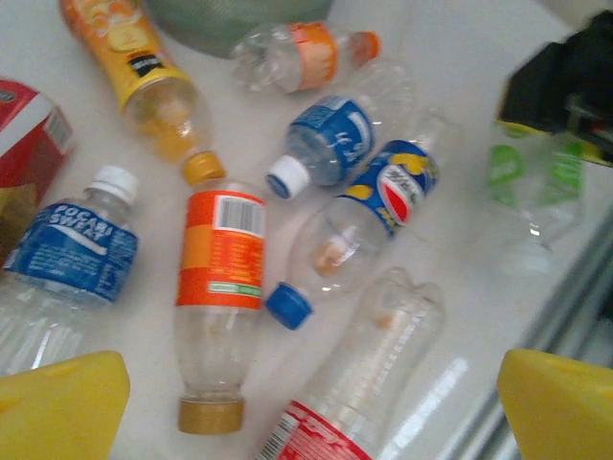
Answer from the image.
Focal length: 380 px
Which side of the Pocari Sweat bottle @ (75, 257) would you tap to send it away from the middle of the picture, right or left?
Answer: Right
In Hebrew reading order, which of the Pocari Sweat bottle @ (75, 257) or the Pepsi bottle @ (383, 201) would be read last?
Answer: The Pocari Sweat bottle
